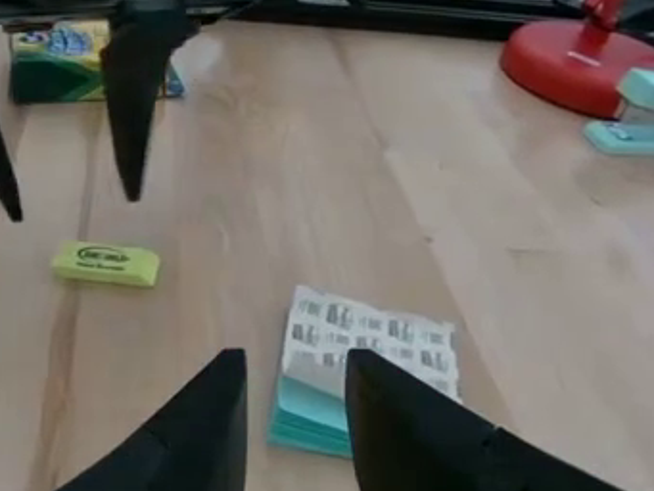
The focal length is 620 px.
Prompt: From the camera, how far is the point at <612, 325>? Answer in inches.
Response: 13.5 in

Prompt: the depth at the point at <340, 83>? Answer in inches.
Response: 19.7 in

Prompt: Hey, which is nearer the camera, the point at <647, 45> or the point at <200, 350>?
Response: The point at <200, 350>

